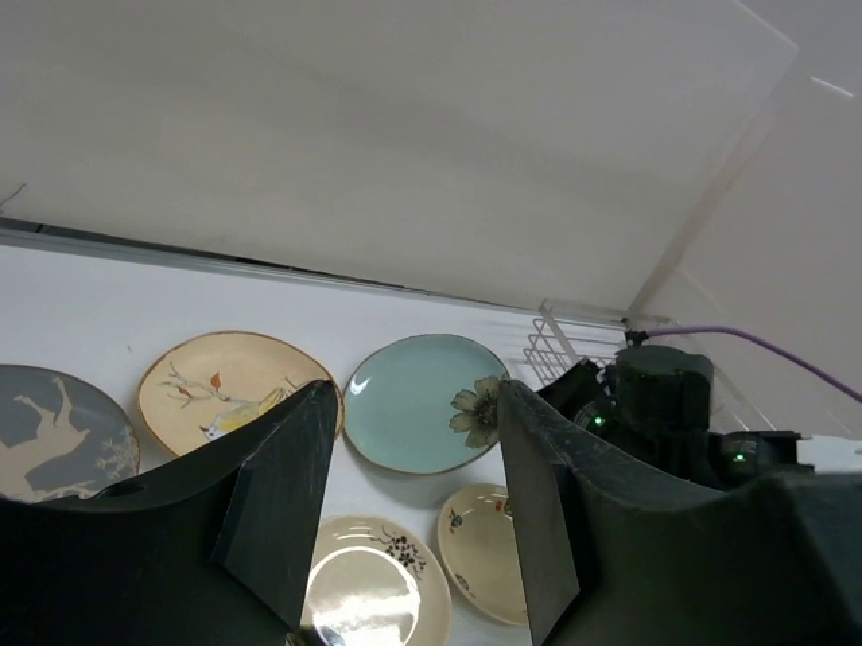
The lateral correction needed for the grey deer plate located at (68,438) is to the left.
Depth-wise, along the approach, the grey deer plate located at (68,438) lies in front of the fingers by 12.7 centimetres.
